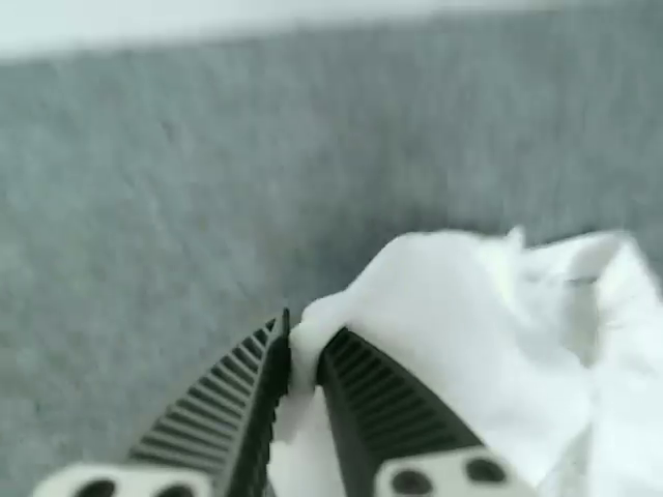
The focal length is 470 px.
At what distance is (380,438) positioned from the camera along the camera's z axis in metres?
0.087

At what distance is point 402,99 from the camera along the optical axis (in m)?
0.278

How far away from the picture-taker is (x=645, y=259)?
26.3 centimetres

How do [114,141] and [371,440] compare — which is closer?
[371,440]

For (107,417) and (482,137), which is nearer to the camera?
(107,417)

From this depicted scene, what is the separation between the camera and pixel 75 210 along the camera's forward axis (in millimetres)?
237

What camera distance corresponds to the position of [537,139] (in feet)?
0.917

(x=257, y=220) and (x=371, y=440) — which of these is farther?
(x=257, y=220)

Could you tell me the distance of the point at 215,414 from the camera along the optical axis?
0.090 metres

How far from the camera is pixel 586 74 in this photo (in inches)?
11.71

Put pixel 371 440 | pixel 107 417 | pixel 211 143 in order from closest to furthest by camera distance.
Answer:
pixel 371 440
pixel 107 417
pixel 211 143

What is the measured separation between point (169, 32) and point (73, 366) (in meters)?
0.191

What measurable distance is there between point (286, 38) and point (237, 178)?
0.316 feet

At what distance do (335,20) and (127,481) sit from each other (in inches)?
11.18

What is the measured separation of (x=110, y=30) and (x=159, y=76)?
4.2 cm

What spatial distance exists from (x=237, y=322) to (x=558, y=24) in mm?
279

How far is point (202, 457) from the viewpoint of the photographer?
0.080m

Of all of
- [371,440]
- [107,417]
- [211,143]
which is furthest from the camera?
[211,143]

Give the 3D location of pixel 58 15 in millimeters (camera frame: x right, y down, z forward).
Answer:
(-157, -136, 271)

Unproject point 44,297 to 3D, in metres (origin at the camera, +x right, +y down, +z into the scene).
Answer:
(-0.136, 0.023, 0.223)

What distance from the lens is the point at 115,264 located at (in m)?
0.232

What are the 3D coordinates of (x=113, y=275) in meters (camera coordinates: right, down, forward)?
(-0.106, 0.013, 0.230)

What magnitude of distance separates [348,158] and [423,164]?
0.043 meters
